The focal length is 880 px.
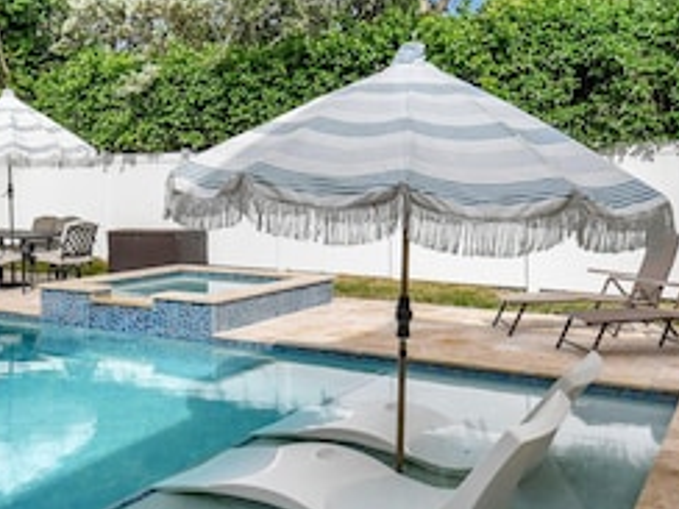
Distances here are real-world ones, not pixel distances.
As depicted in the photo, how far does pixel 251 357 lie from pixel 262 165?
4.96 meters

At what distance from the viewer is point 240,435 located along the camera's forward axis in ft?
21.1

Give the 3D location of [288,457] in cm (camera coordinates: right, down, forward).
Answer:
(-30, 113, 497)

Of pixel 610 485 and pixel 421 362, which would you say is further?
pixel 421 362

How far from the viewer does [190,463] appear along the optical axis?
18.9 ft

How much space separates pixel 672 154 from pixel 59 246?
8.73 metres

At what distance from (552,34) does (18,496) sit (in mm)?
9350

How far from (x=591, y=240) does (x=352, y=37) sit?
9653 mm

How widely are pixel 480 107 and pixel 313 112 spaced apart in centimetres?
90

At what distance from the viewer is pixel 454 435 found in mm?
6135

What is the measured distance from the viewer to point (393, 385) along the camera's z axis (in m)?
7.33

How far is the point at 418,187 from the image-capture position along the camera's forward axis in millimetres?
3949

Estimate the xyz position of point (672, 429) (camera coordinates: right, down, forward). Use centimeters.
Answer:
(217, 114, 602)

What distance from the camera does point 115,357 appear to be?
8802mm

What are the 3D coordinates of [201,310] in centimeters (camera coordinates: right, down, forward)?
(-152, 60, 950)

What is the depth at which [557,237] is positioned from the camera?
13.7 feet

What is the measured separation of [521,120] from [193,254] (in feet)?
32.7

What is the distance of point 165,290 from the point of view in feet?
37.8

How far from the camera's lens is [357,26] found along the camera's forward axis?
533 inches
